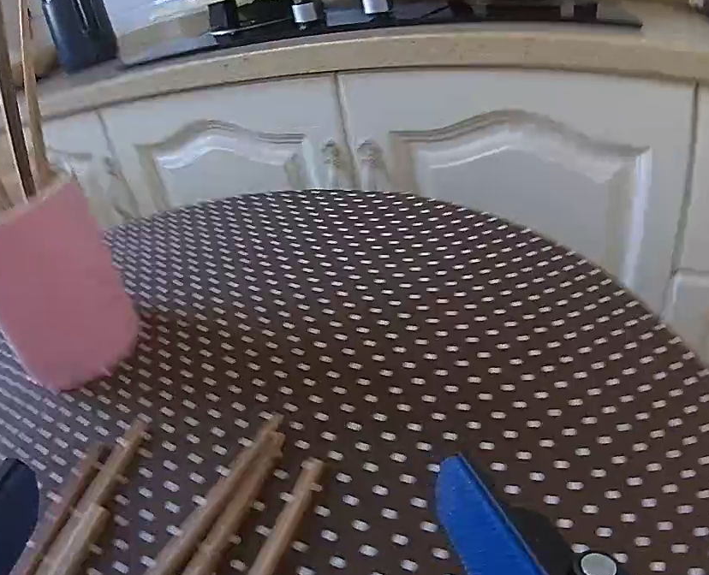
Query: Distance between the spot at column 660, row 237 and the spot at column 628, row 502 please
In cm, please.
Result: 46.4 cm
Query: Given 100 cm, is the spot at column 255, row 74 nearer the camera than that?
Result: Yes
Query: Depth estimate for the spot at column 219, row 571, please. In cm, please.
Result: 17.2 cm
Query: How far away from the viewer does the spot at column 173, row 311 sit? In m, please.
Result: 0.316 m
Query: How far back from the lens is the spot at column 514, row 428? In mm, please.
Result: 214 mm
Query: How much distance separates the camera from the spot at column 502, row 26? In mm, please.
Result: 514 mm
